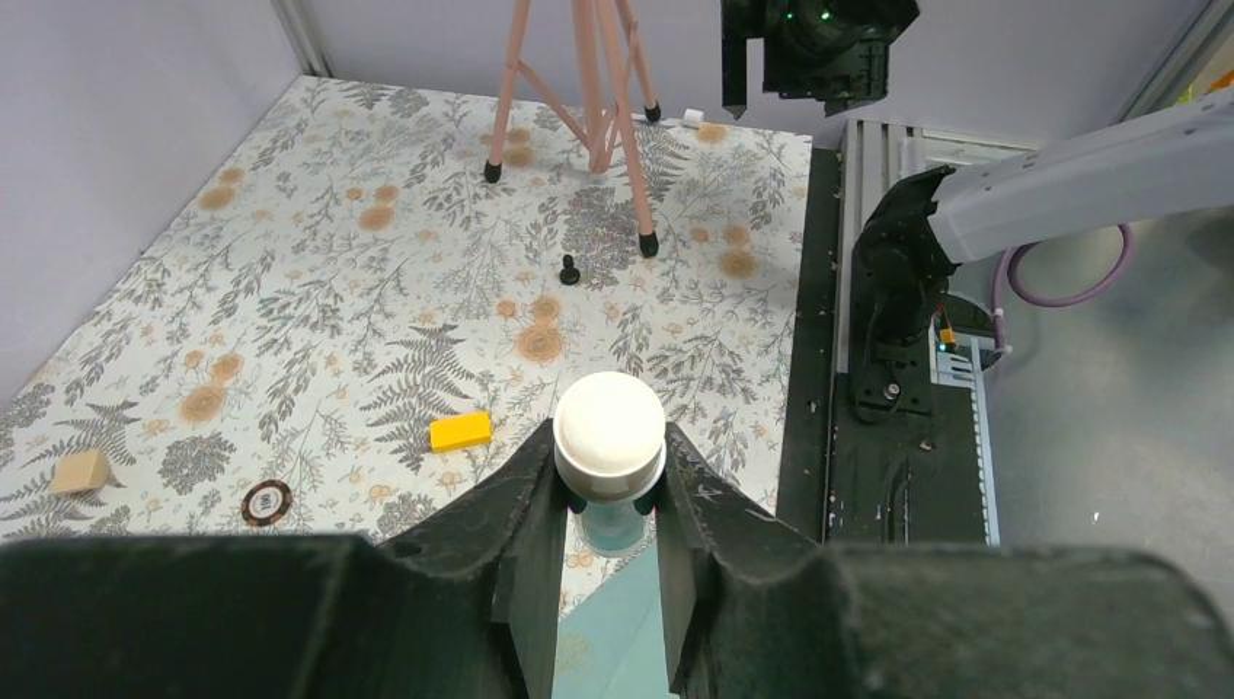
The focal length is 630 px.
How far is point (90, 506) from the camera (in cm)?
51.9
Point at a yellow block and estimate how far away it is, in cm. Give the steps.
Position in the image: (456, 433)
Edges: (431, 437), (491, 426)
Apparent size = sqrt((491 - 431)^2 + (437 - 426)^2) = 61 px
True size ≈ 5.2 cm
Distance from the camera = focal length * true size / apparent size = 630 * 5.2 / 61 = 53.7 cm
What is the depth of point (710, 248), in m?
0.666
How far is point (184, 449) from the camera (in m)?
0.545
